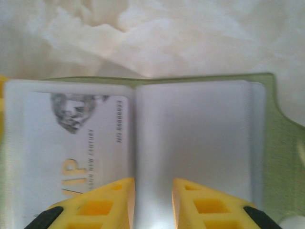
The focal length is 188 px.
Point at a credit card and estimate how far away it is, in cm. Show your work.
Location: (72, 138)
Edge pixels: (24, 158), (124, 162)
Size in the image = √((124 - 24)² + (162 - 158)²) = 100 px
Physical size ≈ 5.5 cm
Depth = focal length · physical size / size in the image = 188 · 5.5 / 100 = 10.3 cm
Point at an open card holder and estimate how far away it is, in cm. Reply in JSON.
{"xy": [267, 142], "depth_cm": 10.6}
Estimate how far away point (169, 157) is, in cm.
11.3
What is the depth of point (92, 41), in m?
0.14
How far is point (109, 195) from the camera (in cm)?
7.2
